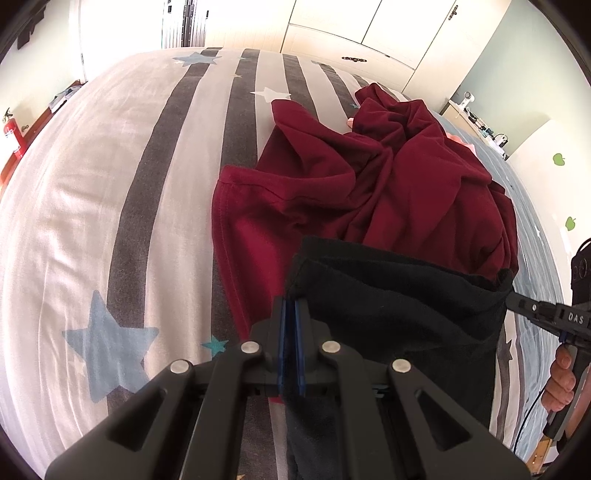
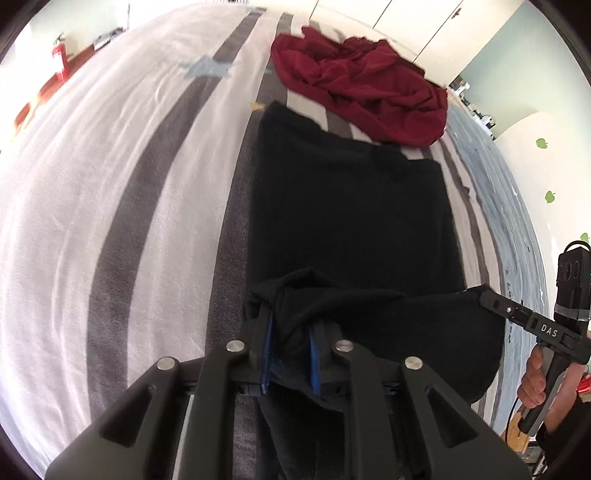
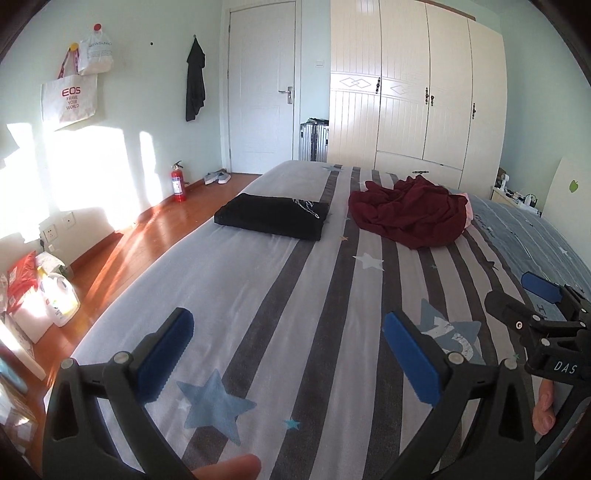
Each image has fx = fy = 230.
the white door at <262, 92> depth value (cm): 204.9
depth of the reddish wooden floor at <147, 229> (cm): 150.9
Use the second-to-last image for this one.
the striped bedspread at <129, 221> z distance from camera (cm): 17.0
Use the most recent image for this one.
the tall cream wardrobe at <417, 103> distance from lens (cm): 129.6
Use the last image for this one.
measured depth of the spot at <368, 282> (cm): 41.0
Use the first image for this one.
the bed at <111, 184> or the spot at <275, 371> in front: spot at <275, 371>
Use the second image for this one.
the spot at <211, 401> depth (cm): 4.6
